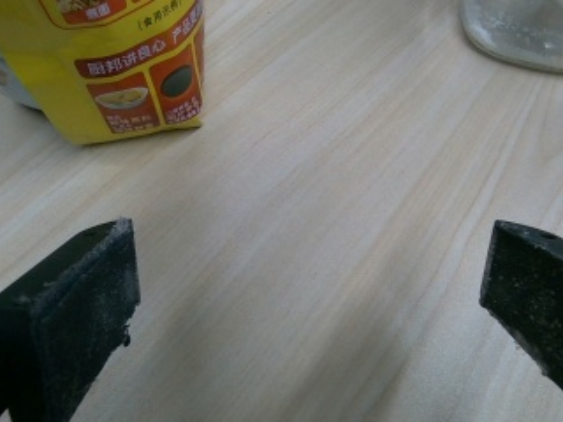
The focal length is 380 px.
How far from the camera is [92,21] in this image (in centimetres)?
8.9

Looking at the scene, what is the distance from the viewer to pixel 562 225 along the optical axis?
0.476 ft

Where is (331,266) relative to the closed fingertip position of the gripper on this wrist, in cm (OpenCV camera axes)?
(0.9, 1.1, 1.5)

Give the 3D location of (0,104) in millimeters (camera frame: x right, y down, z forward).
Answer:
(-111, -42, 148)

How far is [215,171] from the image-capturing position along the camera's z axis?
5.62 inches

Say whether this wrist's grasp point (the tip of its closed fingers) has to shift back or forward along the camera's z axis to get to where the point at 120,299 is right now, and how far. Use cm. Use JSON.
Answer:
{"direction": "back", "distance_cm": 3.4}

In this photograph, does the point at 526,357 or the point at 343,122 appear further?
the point at 343,122

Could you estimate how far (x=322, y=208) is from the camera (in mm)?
139

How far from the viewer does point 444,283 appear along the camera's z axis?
13.0 centimetres

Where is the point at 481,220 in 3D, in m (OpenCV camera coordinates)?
(0.075, 0.004, 0.143)

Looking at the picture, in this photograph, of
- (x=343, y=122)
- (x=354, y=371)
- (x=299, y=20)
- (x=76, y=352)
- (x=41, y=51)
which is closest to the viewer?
(x=76, y=352)

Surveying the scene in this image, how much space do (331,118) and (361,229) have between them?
51 millimetres

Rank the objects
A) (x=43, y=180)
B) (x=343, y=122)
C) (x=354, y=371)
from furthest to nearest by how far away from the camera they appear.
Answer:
1. (x=343, y=122)
2. (x=43, y=180)
3. (x=354, y=371)

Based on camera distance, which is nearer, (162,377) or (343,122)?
(162,377)

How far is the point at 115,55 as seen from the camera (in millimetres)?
100

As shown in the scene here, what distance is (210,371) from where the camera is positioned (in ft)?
0.362

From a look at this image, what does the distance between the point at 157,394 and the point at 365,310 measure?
2.63 inches

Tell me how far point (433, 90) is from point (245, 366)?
142 millimetres

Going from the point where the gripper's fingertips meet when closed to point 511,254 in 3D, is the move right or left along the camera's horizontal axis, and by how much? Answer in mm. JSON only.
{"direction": "right", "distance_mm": 40}

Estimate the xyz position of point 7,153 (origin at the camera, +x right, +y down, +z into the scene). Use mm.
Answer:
(-101, -21, 138)

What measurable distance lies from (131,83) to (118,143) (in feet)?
0.132

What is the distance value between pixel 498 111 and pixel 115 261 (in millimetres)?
170

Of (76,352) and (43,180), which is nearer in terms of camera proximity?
(76,352)

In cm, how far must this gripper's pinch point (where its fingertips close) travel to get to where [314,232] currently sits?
2.1

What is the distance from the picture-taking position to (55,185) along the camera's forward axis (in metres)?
0.134

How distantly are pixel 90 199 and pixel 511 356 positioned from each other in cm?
14.8

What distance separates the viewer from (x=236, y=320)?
0.118 m
